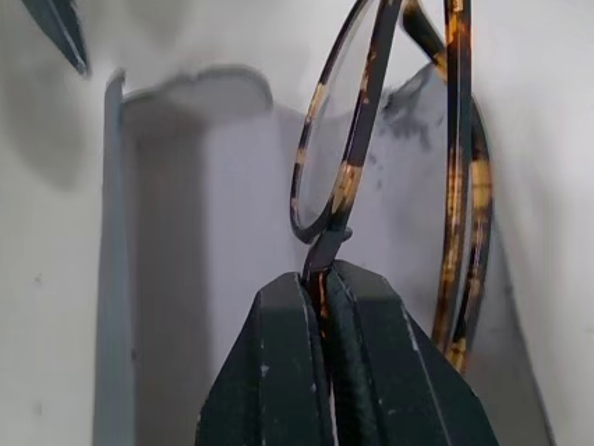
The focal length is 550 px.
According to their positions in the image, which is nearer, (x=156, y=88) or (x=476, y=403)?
(x=476, y=403)

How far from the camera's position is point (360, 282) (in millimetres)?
84

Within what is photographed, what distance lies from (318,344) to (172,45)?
0.184 m

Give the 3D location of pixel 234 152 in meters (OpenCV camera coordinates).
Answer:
(-0.023, -0.025, 0.202)

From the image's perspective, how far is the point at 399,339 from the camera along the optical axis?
0.232ft

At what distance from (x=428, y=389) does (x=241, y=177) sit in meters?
0.142

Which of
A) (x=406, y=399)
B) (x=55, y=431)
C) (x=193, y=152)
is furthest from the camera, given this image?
(x=193, y=152)

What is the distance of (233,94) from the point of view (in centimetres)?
21.3

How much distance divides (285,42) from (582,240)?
0.131m

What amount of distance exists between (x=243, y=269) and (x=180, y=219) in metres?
0.029

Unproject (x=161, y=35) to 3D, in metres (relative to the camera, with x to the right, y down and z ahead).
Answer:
(-0.056, -0.077, 0.228)

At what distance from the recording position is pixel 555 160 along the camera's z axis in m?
0.199

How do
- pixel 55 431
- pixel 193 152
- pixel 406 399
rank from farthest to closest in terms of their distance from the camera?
pixel 193 152 → pixel 55 431 → pixel 406 399

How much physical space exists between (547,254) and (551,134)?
0.048m

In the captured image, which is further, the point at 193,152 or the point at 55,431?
the point at 193,152

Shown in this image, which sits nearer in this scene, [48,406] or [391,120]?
[48,406]

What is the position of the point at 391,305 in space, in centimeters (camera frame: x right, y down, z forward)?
(1.3, 1.2, 7.7)

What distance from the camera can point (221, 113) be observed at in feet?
0.687

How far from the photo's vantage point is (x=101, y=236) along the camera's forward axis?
187 millimetres

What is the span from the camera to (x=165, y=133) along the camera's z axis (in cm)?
20.5

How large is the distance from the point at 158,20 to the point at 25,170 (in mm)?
85

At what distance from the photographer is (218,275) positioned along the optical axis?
0.591 ft

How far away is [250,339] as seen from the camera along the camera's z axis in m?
0.075
